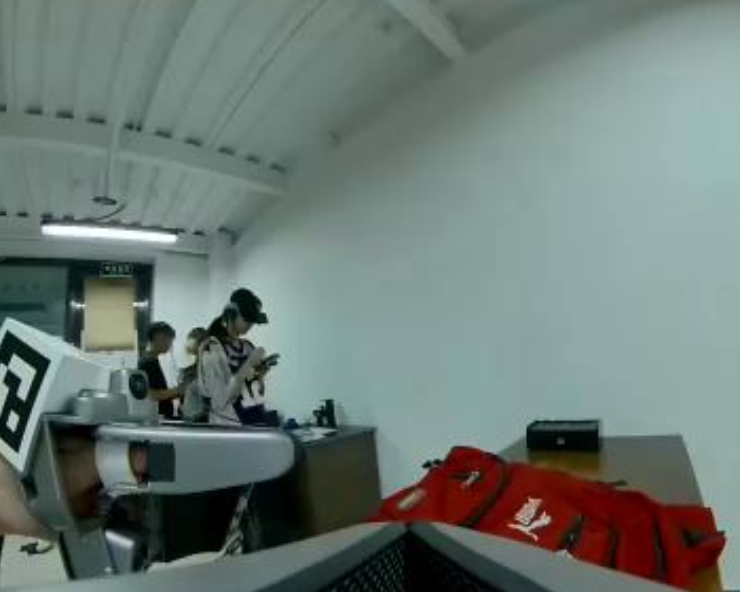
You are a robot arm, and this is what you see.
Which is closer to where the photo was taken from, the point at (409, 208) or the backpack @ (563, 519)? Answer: backpack @ (563, 519)
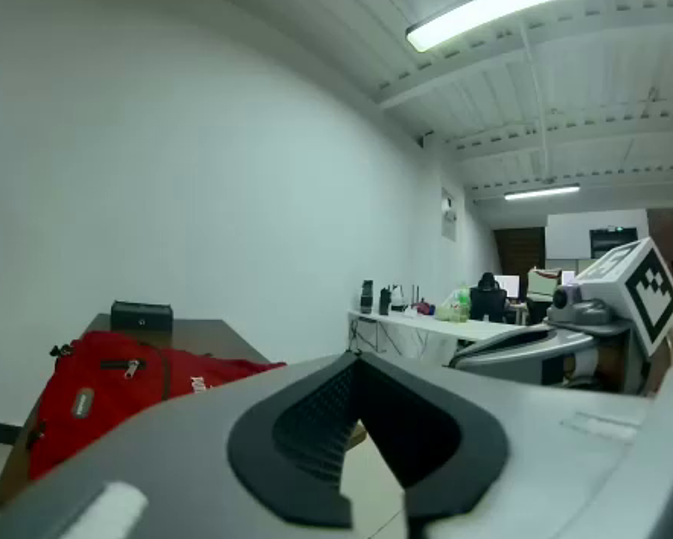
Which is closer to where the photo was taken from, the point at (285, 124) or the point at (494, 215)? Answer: point at (285, 124)
